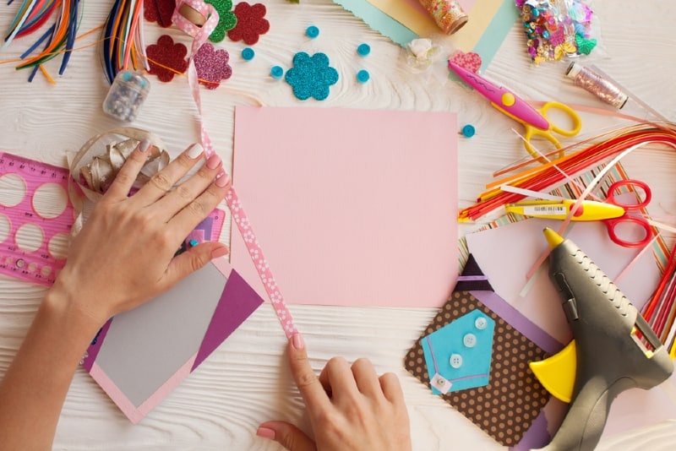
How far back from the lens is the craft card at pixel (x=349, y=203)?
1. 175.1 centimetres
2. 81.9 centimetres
2
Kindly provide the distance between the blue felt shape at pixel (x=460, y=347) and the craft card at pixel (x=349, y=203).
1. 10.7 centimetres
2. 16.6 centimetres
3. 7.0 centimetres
2
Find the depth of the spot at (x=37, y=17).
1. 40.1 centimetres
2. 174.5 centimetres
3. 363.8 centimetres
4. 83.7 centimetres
4
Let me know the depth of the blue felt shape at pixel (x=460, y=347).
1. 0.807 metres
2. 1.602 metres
1
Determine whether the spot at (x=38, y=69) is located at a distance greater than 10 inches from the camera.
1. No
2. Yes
2
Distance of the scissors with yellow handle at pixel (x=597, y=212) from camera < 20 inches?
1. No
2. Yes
1
